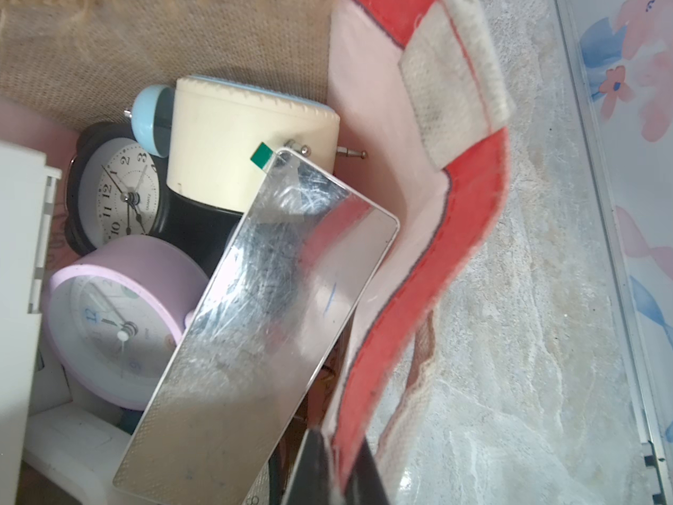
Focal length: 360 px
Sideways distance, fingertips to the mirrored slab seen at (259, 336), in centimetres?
left: 4.3 cm
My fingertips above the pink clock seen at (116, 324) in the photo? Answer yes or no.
no
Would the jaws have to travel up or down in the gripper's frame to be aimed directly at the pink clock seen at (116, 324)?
down
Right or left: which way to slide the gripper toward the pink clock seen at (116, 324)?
left
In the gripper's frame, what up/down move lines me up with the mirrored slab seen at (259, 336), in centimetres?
down: 2.3 cm
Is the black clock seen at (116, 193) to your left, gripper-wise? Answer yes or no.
yes
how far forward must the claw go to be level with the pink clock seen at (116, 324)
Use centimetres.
9.3 cm
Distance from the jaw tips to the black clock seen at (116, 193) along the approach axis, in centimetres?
15.9 cm
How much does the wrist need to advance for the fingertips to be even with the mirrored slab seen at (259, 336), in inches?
2.8 in
